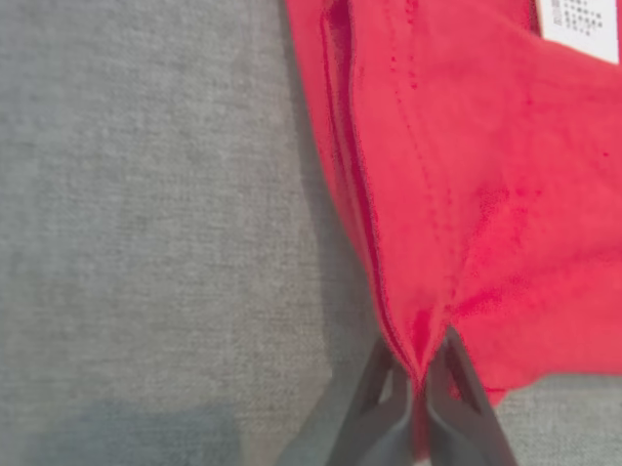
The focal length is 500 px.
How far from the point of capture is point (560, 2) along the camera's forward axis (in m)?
0.142

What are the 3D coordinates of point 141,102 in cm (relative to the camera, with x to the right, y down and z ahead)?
(-3.5, -2.7, 12.1)

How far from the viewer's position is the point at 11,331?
0.109 meters

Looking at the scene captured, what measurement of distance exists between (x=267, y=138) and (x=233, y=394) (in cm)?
5.8

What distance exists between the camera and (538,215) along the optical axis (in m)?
0.127

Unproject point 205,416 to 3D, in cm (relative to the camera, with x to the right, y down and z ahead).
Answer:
(-2.3, 4.0, 11.2)

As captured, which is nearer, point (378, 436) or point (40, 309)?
point (378, 436)

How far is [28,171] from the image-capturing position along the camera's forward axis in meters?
0.115

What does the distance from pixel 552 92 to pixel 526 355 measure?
7.5 cm

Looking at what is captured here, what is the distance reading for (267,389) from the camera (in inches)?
4.50

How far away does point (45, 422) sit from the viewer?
0.353 feet

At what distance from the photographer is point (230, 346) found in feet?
0.375

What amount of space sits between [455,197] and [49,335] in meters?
0.090

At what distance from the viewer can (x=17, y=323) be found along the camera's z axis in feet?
0.359

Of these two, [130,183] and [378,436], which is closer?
[378,436]

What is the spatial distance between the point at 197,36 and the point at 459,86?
63mm

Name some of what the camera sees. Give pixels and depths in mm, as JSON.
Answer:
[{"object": "garment", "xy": [593, 217], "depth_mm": 128}]

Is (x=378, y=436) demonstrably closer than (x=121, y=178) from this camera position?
Yes
